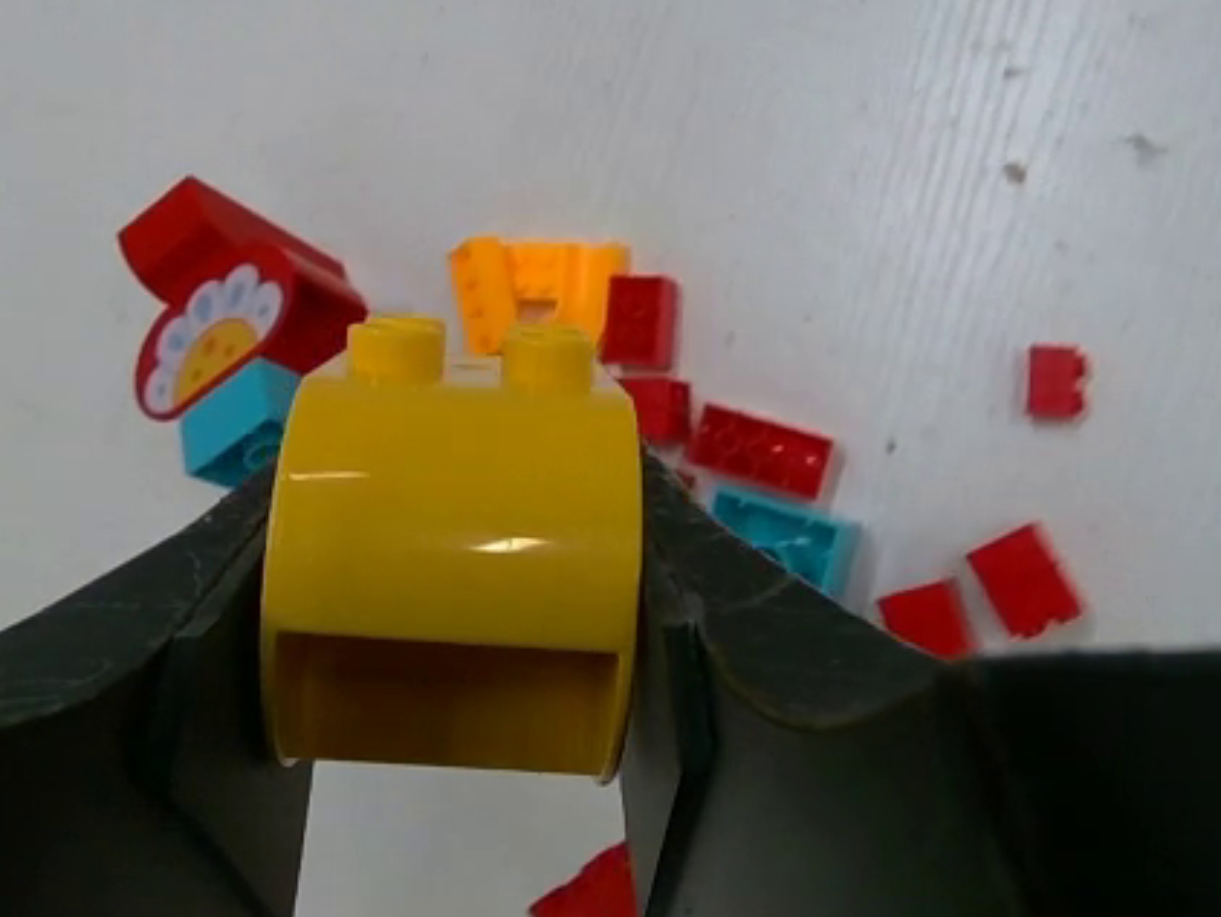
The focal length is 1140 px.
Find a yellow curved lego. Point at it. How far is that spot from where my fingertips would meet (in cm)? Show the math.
Where the fingertips would meet: at (461, 457), depth ≈ 14.9 cm
Yellow curved lego: at (455, 545), depth ≈ 9.5 cm
Forward = object depth − fingertip depth = 9.5 − 14.9 = -5.4 cm
Right of the fingertips ≈ 0.2 cm
Down from the fingertips ≈ 0.2 cm
Distance = √(forward² + right² + down²) = √((-5.4)² + 0.2² + 0.2²) = 5.4 cm
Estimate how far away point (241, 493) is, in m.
0.12
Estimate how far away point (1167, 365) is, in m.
0.24
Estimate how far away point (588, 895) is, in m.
0.23
